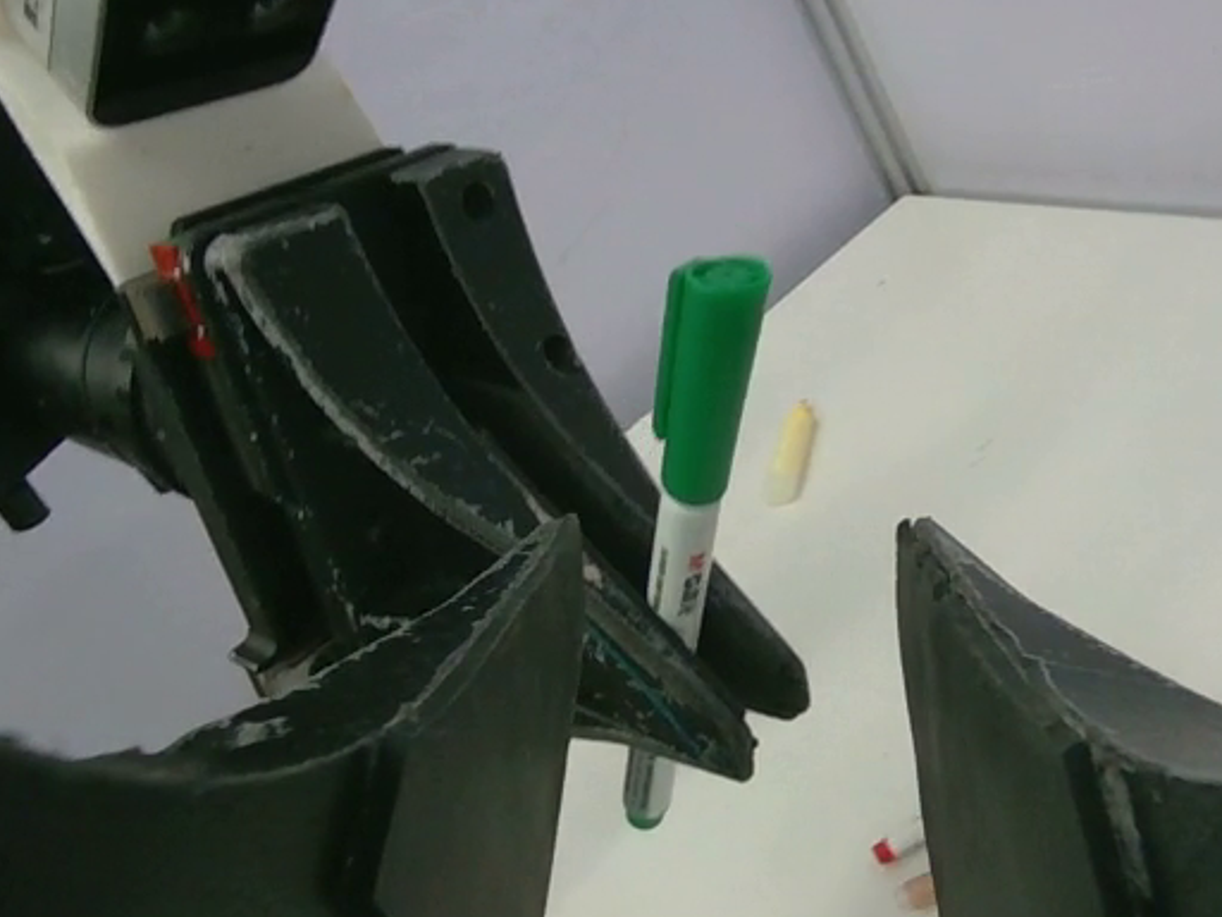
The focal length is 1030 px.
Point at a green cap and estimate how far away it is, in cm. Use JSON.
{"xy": [714, 304], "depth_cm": 14.0}
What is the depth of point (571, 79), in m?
0.819
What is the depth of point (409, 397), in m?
0.175
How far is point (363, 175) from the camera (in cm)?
18.6
